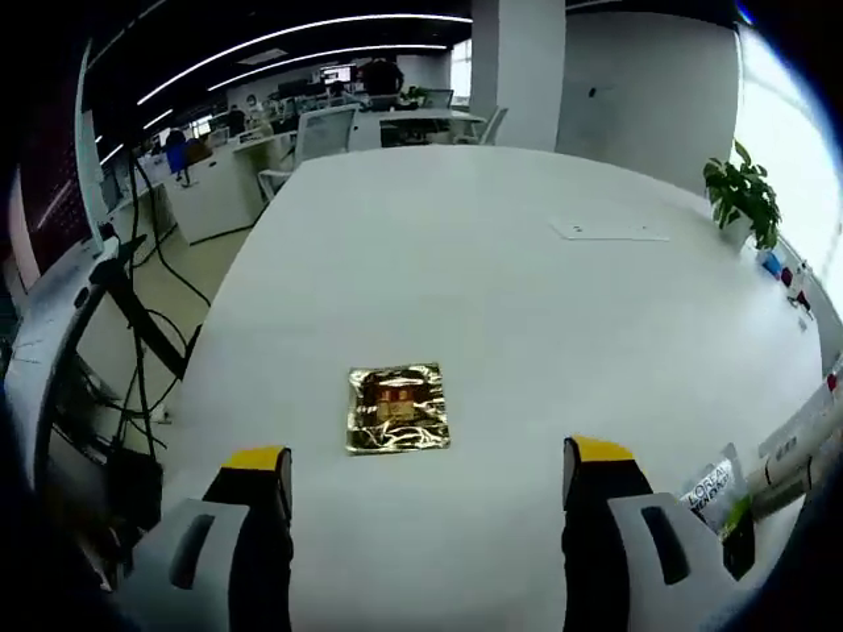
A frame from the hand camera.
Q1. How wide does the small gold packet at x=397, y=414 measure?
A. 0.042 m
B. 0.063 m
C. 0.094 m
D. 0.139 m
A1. B

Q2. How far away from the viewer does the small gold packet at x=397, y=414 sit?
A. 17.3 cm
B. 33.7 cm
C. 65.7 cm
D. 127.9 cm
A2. A

